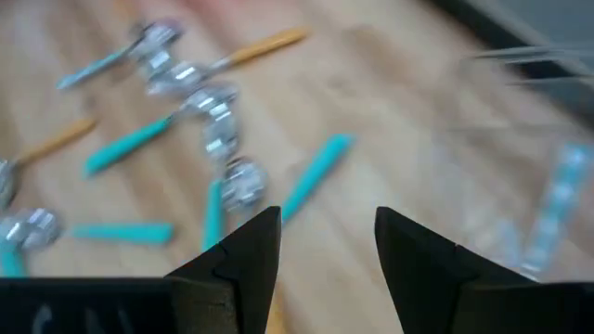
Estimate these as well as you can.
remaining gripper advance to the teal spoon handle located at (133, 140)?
~9.0 in
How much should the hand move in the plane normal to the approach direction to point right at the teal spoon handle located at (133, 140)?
left: 7.9 in and down: 1.3 in
